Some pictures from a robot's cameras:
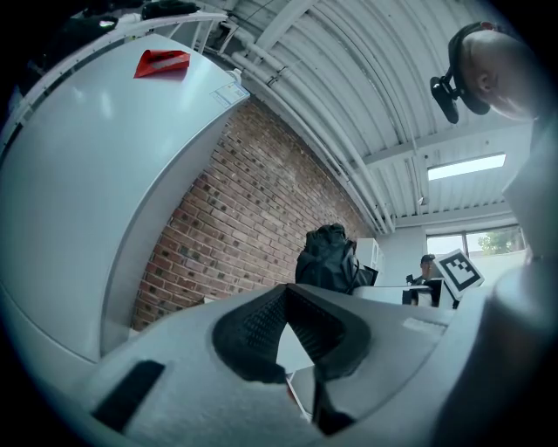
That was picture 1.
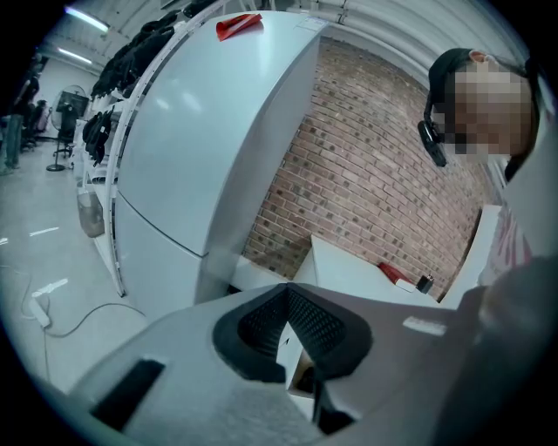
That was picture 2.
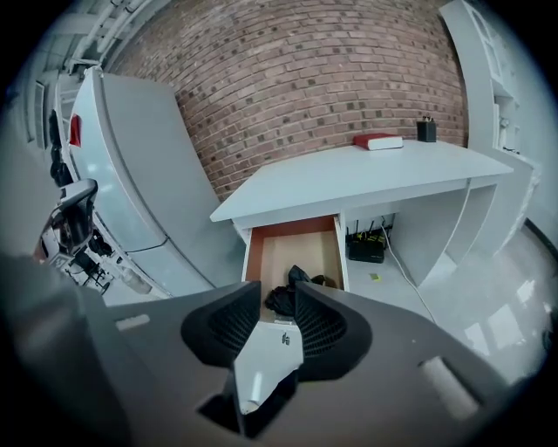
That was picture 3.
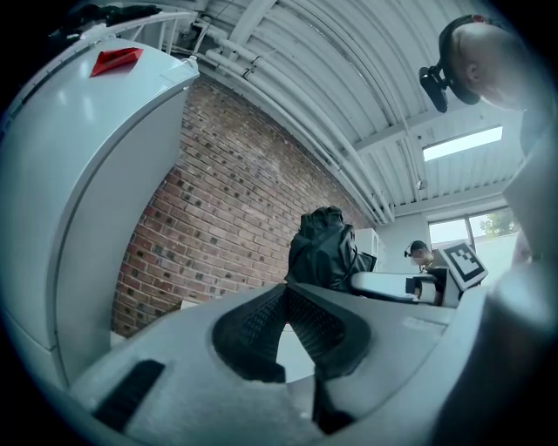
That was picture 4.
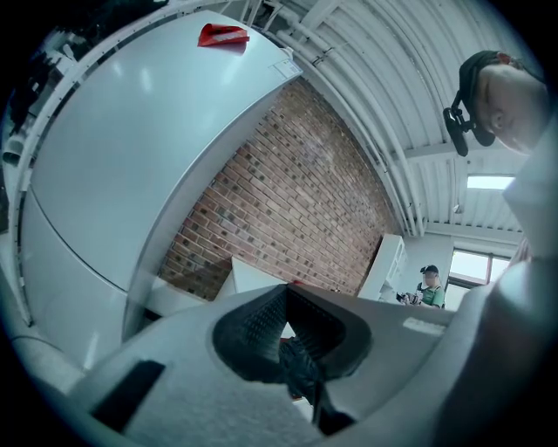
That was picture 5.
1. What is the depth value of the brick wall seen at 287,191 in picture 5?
That's 101.2 cm.
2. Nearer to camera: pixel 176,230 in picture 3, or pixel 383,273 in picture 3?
Should be pixel 176,230 in picture 3.
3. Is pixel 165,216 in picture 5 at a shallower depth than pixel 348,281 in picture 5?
yes
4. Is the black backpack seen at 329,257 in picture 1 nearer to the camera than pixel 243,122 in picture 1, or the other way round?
The black backpack seen at 329,257 in picture 1 is closer.
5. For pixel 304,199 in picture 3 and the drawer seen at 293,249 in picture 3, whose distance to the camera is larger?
The drawer seen at 293,249 in picture 3.
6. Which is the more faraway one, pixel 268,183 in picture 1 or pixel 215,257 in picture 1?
Pixel 268,183 in picture 1 is more distant.
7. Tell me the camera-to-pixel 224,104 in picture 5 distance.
23.3 cm, roughly.
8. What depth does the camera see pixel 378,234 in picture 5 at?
Depth: 172.8 cm.
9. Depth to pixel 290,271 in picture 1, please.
The depth is 112.0 cm.
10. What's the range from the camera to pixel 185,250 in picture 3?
Looks like 53.7 cm.
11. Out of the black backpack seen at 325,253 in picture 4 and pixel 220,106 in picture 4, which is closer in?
The black backpack seen at 325,253 in picture 4, I think.
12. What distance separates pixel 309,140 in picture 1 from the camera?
Estimated at 149.8 cm.
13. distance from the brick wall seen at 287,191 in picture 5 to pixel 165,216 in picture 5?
Straight line: 84.5 cm.
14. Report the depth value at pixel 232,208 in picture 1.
Close to 87.8 cm.
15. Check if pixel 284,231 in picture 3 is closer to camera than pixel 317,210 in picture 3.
no
